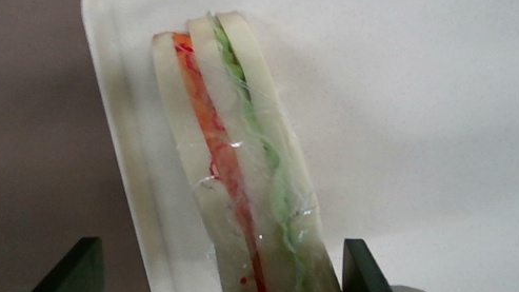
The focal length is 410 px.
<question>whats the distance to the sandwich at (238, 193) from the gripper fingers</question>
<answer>~2.7 cm</answer>
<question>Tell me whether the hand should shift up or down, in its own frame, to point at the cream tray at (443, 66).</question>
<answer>up</answer>
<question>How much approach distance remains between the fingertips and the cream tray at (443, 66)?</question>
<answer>~6.3 cm</answer>
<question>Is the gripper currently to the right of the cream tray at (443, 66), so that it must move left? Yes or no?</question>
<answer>no</answer>
